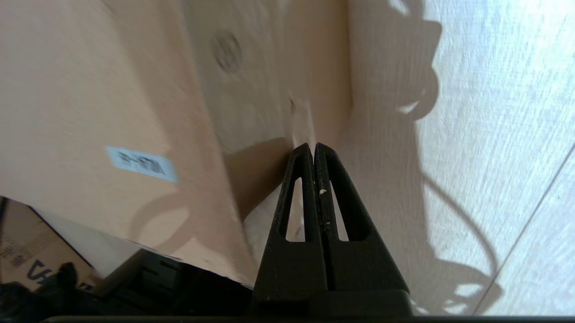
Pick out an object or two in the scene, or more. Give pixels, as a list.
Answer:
- side wall (265,90)

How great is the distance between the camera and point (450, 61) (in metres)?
0.18

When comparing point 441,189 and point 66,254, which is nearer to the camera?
point 441,189

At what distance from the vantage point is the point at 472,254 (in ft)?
0.87

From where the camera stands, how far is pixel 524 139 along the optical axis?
0.19 metres

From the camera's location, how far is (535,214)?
21.7 centimetres

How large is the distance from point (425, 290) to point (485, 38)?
10.67 inches

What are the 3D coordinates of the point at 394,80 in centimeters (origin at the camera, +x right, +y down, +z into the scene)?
(7.5, -5.8, 20.4)

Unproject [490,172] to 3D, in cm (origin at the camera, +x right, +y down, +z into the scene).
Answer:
(15.0, 0.8, 21.3)

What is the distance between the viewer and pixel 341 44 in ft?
0.64

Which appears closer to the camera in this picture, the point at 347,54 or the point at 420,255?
the point at 347,54

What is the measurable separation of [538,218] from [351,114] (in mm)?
162

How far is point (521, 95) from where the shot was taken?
0.17 metres

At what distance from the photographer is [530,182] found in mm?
204

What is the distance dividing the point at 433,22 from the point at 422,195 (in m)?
0.14

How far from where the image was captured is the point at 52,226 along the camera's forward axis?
869mm

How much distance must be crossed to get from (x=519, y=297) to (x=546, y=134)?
0.18 m

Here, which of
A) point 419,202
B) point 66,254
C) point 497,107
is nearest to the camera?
point 497,107
